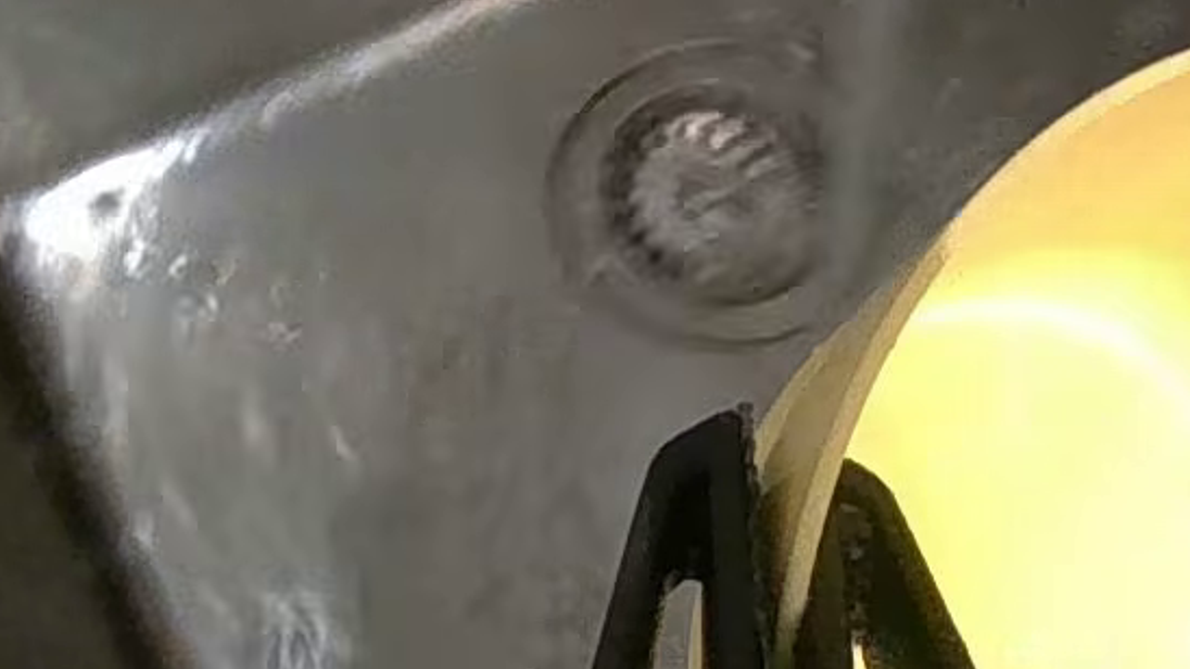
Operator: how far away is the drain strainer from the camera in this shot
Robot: 42.7 cm
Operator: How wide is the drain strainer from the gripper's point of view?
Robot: 8.2 cm
